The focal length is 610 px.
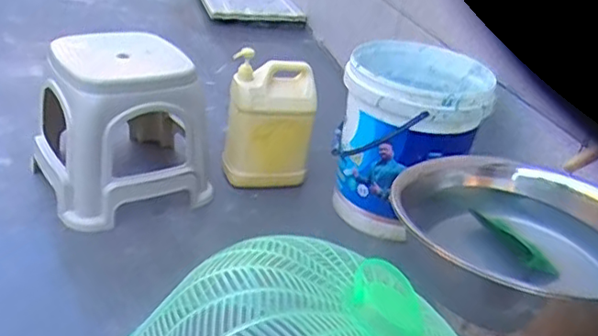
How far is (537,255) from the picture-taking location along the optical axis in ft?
3.028

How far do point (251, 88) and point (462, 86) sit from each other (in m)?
0.463

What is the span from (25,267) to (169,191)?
0.299 metres

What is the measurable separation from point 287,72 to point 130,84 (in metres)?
0.368

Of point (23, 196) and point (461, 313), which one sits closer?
point (461, 313)

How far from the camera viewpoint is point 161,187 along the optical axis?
4.029ft

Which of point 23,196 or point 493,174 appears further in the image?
point 23,196

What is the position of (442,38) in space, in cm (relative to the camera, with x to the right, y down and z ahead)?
(36.9, -33.3, 156.8)

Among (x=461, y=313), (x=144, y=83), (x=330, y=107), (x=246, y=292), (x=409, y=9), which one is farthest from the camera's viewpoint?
(x=330, y=107)

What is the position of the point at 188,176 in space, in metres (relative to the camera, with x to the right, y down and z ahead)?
(-0.228, 0.018, 1.256)

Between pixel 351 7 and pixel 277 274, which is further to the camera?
pixel 351 7

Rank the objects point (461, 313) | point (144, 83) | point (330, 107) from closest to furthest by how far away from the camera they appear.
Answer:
1. point (461, 313)
2. point (144, 83)
3. point (330, 107)

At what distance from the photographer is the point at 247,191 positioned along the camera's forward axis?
139.1 centimetres

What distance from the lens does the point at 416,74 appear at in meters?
1.375

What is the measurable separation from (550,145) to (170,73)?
738 millimetres

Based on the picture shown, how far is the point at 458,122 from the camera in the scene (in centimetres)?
116.1

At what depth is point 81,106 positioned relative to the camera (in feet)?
3.704

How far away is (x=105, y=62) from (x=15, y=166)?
35.8cm

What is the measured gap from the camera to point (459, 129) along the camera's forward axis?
1178 millimetres

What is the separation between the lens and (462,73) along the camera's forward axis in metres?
1.348

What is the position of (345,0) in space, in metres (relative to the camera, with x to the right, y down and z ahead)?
(0.158, -0.571, 2.081)

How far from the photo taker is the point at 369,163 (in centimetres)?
123.2

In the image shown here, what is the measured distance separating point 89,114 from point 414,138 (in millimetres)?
608
